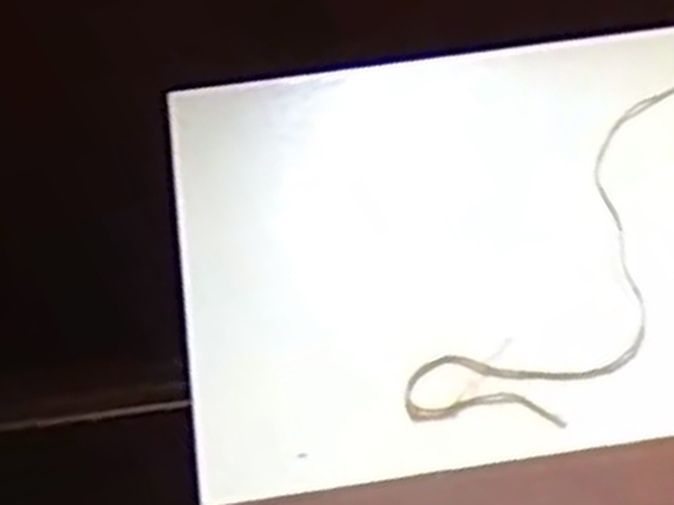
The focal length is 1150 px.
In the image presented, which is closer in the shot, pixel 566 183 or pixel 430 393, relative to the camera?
pixel 430 393

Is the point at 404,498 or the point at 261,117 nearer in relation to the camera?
the point at 404,498

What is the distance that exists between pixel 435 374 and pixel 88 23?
21.62 inches

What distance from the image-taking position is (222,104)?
71.4cm

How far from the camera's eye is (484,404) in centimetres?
58.8

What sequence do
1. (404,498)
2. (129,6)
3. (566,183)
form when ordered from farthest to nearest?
(129,6), (566,183), (404,498)

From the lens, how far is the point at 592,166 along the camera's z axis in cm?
69.1

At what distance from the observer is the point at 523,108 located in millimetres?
702

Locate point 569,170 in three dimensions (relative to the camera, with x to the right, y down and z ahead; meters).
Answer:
(0.138, -0.048, 0.681)

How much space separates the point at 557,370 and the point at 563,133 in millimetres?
168

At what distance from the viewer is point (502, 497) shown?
21.98 inches

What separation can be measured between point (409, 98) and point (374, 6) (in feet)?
1.25

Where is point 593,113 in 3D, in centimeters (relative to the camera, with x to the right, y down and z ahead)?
(16.0, -8.6, 71.2)

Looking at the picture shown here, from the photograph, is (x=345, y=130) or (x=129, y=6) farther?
(x=129, y=6)

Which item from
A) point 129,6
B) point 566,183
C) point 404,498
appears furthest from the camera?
point 129,6

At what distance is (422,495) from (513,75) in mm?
287

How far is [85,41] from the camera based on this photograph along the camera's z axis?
1015 millimetres

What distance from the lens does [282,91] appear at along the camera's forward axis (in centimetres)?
72.1

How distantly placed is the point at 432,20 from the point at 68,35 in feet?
1.10

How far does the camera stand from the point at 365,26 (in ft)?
3.54

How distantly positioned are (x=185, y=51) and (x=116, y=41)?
63 millimetres

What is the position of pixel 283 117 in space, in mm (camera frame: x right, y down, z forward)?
(-32, -81, 696)

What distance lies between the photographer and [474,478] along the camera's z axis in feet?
1.85
